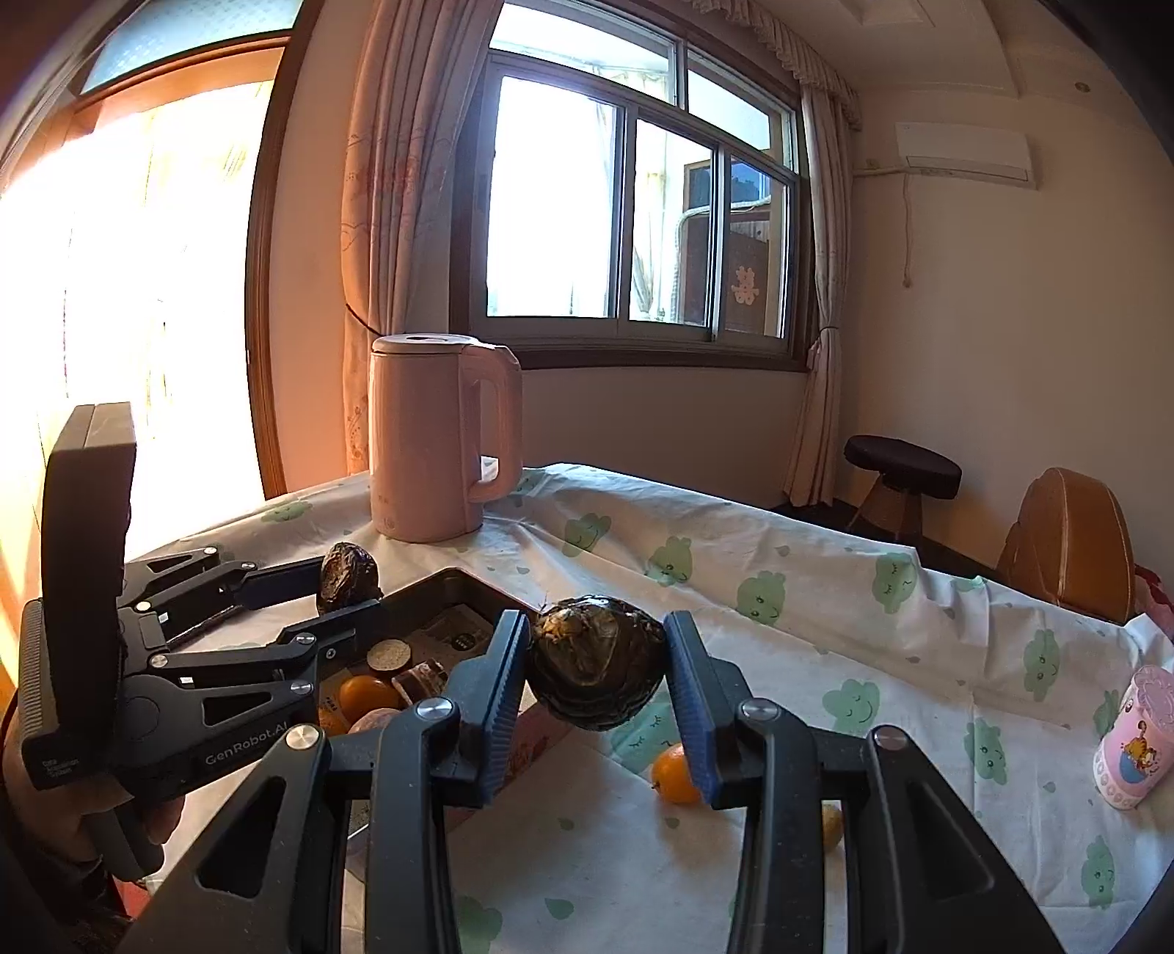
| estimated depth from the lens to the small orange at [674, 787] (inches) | 7.9 |
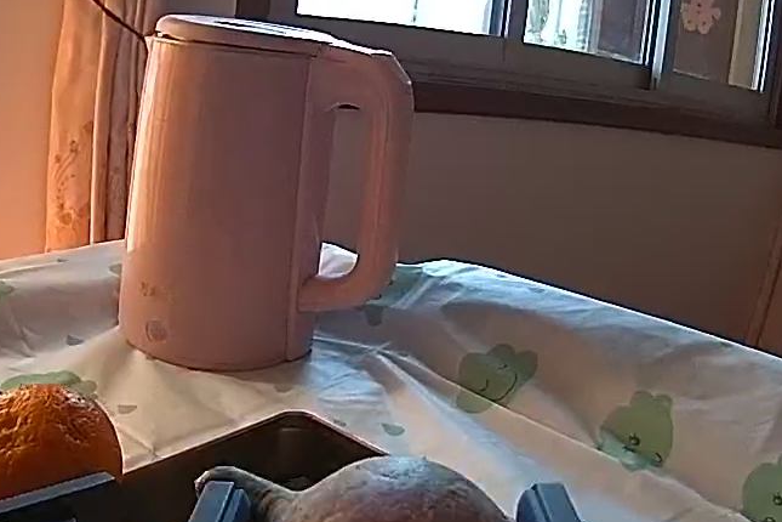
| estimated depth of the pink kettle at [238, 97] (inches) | 16.5 |
